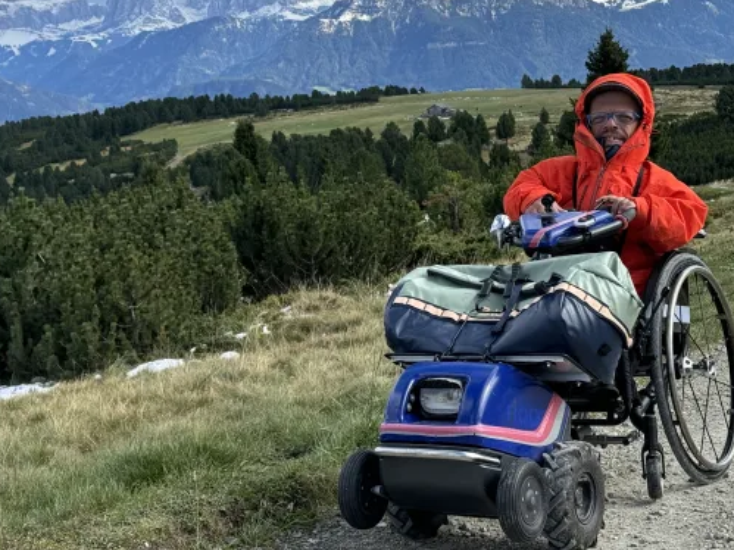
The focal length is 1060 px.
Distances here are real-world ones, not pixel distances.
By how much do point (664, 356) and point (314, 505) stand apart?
2136 millimetres

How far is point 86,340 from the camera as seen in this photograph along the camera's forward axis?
16.1 m

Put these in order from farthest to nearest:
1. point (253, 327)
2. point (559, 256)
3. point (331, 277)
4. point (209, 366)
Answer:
point (331, 277) > point (253, 327) > point (209, 366) > point (559, 256)

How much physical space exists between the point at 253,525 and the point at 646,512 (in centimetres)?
210

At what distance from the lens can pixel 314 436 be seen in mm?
7351

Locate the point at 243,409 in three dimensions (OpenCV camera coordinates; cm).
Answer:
(-105, 114, 904)

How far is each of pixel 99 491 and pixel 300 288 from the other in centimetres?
1580

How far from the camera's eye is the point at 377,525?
5.87 m

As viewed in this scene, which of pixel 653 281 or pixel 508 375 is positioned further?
pixel 653 281

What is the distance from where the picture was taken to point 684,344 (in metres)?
6.35

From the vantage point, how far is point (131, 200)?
23.0 m

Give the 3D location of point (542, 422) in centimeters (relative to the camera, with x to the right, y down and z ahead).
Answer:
(83, 70, 517)

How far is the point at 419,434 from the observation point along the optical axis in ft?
16.5

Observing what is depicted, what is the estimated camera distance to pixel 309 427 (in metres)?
7.55

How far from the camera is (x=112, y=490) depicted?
629 cm

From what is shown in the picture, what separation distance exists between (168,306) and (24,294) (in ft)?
7.42

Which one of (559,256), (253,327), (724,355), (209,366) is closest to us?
(559,256)

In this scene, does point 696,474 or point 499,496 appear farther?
point 696,474

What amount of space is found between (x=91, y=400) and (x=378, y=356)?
3.03 meters

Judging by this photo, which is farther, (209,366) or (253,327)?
(253,327)

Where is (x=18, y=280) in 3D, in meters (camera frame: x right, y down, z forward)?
(-5.50, 0.08, 16.62)

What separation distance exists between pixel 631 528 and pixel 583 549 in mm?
465

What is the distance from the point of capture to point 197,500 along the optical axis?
6.03 meters
